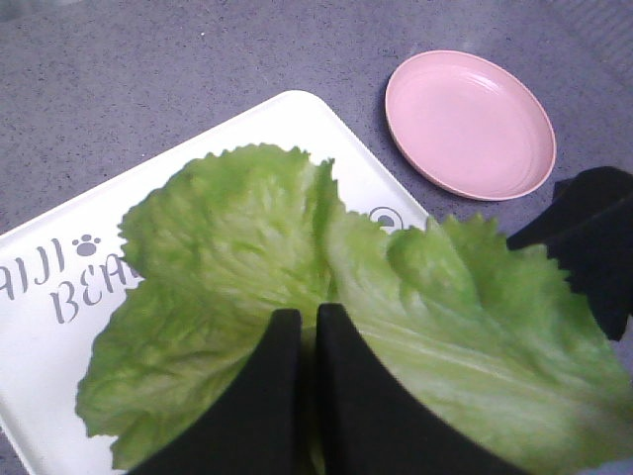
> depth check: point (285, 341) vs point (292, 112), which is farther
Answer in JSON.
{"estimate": "point (292, 112)"}
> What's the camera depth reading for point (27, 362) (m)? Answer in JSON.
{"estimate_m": 0.358}
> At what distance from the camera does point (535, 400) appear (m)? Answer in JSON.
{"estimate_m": 0.123}
